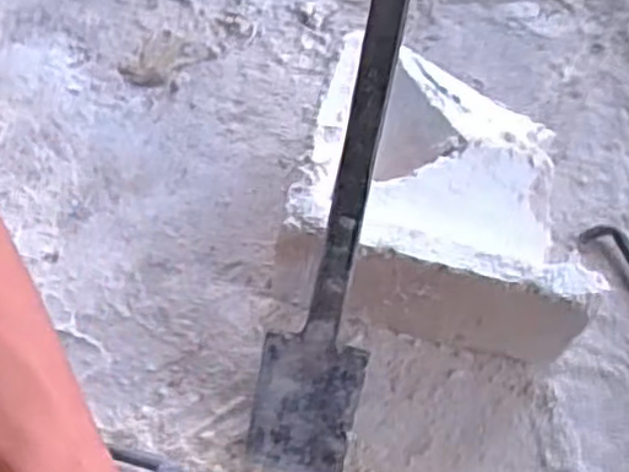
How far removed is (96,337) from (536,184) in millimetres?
312

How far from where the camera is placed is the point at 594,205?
62.3 centimetres

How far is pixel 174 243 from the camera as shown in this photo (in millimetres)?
577

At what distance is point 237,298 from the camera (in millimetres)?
563

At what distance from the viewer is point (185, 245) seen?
0.576 meters

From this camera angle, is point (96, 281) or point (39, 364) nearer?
point (39, 364)

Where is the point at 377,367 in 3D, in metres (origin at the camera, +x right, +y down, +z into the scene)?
(0.042, 0.088, 0.543)

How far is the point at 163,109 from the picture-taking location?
24.97 inches

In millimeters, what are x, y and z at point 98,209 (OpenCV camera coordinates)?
(-155, -19, 587)

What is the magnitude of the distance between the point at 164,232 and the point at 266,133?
4.57 inches

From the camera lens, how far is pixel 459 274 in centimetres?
47.8

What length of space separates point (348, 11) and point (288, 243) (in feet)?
0.988

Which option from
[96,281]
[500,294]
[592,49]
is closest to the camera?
[500,294]

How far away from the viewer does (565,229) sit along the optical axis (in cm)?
61.2

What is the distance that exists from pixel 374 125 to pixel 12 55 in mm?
355

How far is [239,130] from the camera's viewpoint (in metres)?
0.632

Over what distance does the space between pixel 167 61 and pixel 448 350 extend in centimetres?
32.1

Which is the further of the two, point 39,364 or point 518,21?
point 518,21

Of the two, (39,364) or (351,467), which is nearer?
(39,364)

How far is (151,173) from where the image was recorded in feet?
1.980

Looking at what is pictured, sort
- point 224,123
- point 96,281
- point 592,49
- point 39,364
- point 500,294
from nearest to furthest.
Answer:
1. point 39,364
2. point 500,294
3. point 96,281
4. point 224,123
5. point 592,49

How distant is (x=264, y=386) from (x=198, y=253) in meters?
0.122

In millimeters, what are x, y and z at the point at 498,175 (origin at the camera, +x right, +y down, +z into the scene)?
(121, -40, 530)
